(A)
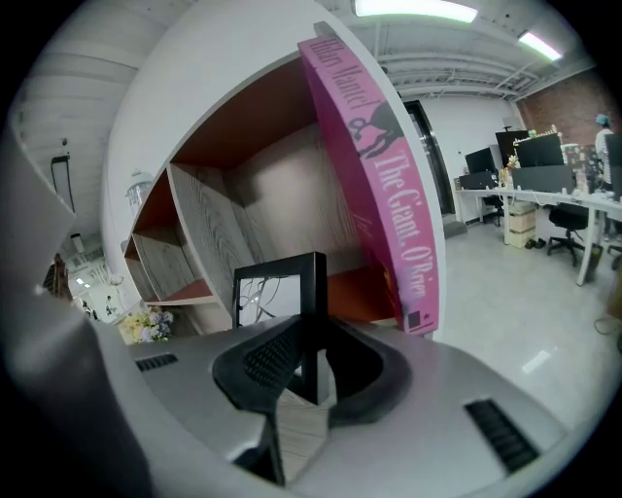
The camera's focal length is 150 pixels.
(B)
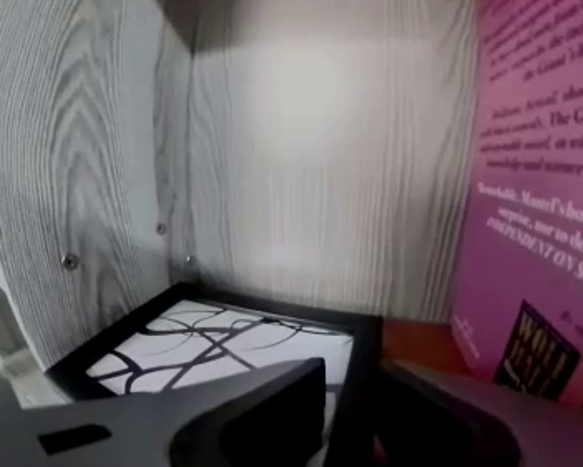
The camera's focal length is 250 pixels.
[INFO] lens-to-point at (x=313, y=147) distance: 15.5 cm
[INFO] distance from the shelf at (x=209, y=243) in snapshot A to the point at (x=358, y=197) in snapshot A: 21.0 cm
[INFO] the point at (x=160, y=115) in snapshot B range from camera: 16.0 cm
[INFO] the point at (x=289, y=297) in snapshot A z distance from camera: 11.8 cm
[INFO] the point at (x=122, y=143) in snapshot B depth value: 13.7 cm
